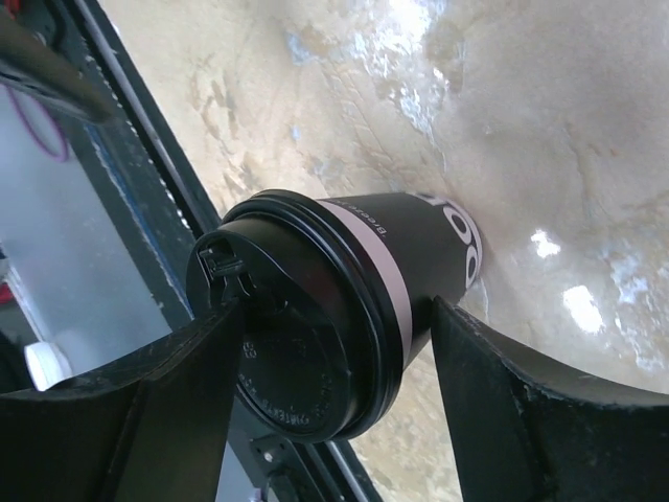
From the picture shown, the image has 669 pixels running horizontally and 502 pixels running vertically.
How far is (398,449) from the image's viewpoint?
0.960 feet

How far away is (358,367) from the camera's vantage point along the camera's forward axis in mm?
115

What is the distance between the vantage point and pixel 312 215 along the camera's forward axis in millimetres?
124

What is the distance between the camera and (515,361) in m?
0.087

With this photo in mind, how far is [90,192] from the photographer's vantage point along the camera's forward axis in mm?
432

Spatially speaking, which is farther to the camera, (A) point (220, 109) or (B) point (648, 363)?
(A) point (220, 109)

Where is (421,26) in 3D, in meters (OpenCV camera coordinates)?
(0.037, -0.109, 0.193)

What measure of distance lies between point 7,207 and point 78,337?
22.0 centimetres

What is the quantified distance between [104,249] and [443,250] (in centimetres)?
42.5

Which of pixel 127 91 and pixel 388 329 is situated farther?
pixel 127 91

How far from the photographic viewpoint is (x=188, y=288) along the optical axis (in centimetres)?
14.4

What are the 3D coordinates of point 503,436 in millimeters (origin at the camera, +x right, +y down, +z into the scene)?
(32, 36, 81)

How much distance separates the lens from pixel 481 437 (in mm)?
94

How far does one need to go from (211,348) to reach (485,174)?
0.497 ft

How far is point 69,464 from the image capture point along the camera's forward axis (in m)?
0.056

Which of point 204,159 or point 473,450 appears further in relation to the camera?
point 204,159

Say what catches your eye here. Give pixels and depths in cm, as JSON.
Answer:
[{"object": "cup", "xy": [345, 276], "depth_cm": 11.6}]

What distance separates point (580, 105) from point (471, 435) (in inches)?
5.54
